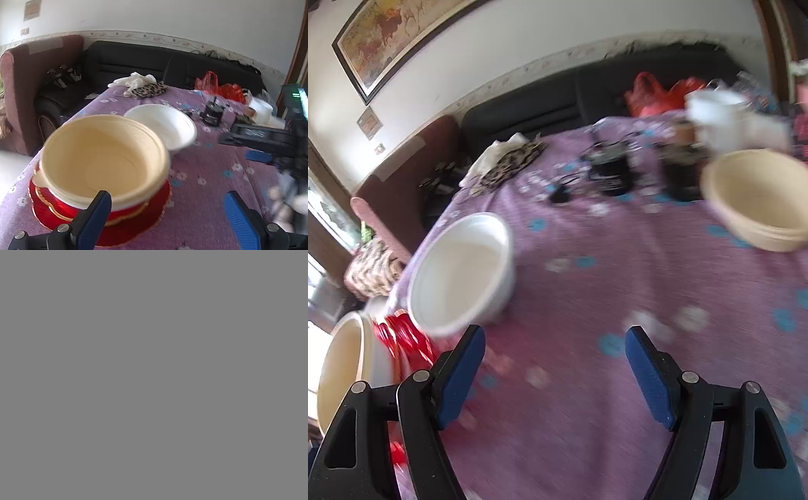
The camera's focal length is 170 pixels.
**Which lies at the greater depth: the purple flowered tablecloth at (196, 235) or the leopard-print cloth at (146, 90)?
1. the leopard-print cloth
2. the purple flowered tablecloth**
1

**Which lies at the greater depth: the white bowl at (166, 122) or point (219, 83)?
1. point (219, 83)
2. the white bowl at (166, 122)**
1

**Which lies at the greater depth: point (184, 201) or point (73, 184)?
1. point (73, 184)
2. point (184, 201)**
2

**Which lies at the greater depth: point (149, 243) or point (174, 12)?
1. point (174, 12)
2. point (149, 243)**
1

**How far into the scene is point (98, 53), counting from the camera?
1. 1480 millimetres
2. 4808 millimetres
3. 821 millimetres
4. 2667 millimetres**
1

